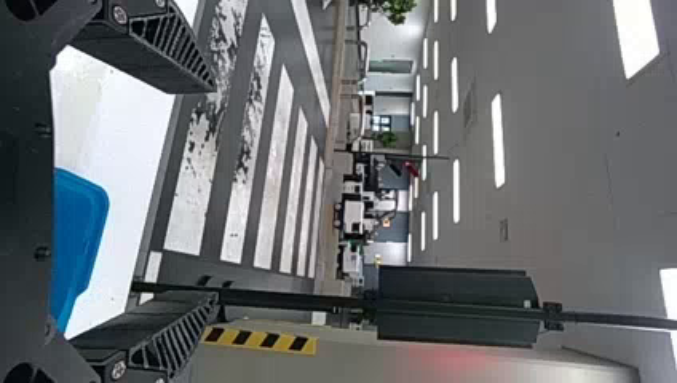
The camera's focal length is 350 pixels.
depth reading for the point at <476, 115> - 19.0 feet
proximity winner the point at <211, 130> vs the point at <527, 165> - the point at <211, 130>
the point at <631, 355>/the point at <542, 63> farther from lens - the point at <542, 63>
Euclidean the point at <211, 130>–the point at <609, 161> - 9.0 feet
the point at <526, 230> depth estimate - 12.0 feet
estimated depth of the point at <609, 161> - 7.8 feet
